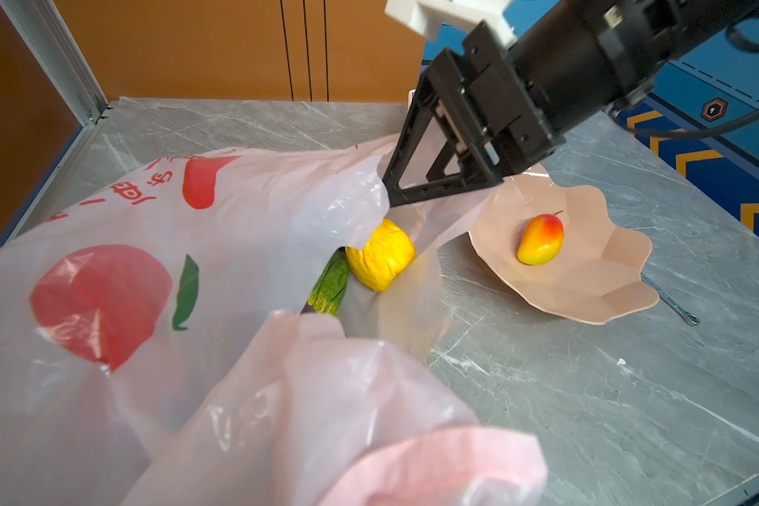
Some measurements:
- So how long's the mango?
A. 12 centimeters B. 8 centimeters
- B. 8 centimeters
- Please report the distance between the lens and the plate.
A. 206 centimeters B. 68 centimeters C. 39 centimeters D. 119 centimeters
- C. 39 centimeters
